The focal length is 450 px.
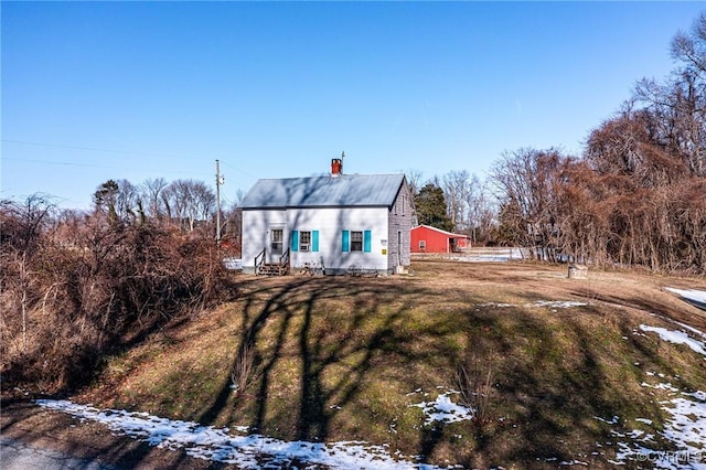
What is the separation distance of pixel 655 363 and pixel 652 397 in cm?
150

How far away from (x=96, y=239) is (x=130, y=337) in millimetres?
2373

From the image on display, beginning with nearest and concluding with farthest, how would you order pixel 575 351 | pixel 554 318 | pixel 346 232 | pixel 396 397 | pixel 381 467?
pixel 381 467 < pixel 396 397 < pixel 575 351 < pixel 554 318 < pixel 346 232

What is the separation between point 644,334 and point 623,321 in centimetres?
62

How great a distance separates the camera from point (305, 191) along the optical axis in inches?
884

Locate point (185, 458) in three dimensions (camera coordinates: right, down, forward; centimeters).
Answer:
(-200, 268, 540)

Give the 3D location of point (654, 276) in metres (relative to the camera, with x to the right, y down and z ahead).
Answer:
(15.31, 2.10, 22.88)

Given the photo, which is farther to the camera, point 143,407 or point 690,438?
point 143,407

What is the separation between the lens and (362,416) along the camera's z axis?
6543 mm

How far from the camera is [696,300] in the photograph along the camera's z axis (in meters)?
15.9

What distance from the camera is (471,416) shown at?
637 cm

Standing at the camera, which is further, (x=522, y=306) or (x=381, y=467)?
(x=522, y=306)

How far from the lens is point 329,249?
2097 centimetres

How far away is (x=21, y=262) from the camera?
900 centimetres

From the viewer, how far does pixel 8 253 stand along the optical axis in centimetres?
921

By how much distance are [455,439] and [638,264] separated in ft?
80.2

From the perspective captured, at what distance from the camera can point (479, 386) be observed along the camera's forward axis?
21.7 ft

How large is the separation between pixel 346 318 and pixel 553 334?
4511mm

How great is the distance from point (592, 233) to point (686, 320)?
15.5 metres

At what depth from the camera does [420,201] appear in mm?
57156

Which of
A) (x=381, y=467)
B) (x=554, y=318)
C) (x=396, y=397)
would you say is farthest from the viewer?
(x=554, y=318)

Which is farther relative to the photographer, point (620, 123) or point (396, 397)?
point (620, 123)

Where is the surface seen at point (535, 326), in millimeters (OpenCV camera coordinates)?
(3933, 1961, 9711)
